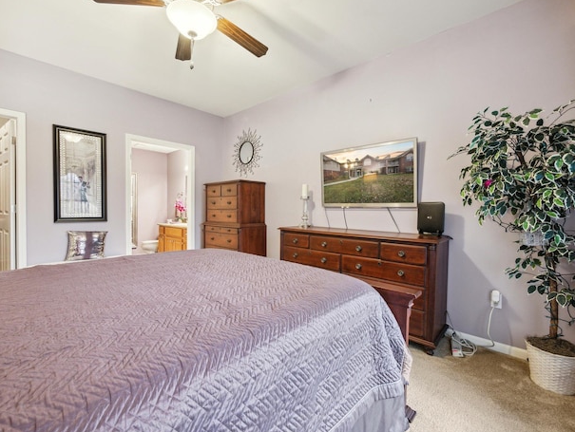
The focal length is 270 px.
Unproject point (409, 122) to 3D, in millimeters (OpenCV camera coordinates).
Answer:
(1200, -919, 2628)

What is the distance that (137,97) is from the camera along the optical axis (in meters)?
3.59

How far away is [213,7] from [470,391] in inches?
127

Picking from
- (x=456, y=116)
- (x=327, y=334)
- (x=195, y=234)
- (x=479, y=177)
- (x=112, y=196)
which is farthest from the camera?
(x=195, y=234)

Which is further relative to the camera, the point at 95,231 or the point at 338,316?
the point at 95,231

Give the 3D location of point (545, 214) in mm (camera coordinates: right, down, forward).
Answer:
(1570, -11, 1620)

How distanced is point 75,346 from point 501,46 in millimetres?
3222

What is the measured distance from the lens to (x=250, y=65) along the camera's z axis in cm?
294

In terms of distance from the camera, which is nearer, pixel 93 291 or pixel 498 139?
pixel 93 291

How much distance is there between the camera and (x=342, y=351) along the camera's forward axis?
0.99 m

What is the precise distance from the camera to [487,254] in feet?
7.29

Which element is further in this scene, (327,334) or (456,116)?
(456,116)

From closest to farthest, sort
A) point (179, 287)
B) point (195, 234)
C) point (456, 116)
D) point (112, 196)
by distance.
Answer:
point (179, 287) → point (456, 116) → point (112, 196) → point (195, 234)

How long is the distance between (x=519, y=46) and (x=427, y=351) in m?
2.54

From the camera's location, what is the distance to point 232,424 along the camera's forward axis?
637 millimetres

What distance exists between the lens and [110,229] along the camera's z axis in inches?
135

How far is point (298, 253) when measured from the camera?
295 centimetres

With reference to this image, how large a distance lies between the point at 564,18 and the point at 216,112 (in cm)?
405

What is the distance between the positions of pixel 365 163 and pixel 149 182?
515 centimetres

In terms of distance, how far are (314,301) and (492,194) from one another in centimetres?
158

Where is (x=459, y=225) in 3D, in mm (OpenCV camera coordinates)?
(1519, 85, 2346)

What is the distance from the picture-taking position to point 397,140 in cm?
262

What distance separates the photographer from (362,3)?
206 centimetres
